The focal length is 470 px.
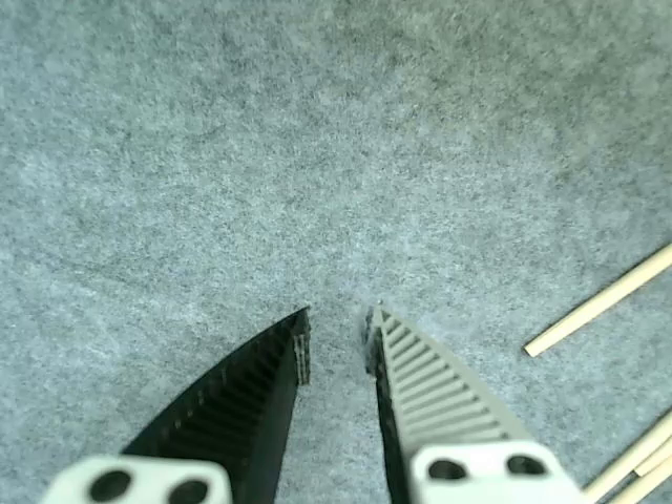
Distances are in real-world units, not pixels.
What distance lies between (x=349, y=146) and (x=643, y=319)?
119mm

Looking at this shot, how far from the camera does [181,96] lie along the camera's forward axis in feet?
0.463

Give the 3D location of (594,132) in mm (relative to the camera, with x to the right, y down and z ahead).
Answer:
(80, -37, 146)

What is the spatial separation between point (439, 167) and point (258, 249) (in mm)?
63

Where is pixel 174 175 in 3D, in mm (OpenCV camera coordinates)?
(-50, -24, 148)

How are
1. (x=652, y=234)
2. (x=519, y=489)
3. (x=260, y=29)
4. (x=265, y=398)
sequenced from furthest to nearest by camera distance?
1. (x=652, y=234)
2. (x=260, y=29)
3. (x=265, y=398)
4. (x=519, y=489)

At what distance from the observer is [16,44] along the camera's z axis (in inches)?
5.35

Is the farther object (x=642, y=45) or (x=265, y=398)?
(x=642, y=45)

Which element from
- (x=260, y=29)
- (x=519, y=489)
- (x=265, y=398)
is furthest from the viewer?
(x=260, y=29)

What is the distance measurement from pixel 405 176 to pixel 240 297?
68 mm

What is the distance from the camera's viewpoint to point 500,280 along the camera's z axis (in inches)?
6.24

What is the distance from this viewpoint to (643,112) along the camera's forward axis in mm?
145

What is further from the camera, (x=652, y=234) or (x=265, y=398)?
(x=652, y=234)

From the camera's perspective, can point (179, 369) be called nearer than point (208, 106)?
No

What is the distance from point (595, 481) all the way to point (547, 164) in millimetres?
126

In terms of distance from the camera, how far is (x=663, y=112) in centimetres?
14.5

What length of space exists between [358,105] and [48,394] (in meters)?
0.147

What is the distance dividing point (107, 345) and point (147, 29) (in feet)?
0.339

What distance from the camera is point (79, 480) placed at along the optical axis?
7.0 centimetres

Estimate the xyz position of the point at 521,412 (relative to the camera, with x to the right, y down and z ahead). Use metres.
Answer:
(0.068, 0.059, 0.175)

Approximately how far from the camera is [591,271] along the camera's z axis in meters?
0.160

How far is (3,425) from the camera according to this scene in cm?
17.3

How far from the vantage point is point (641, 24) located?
137mm
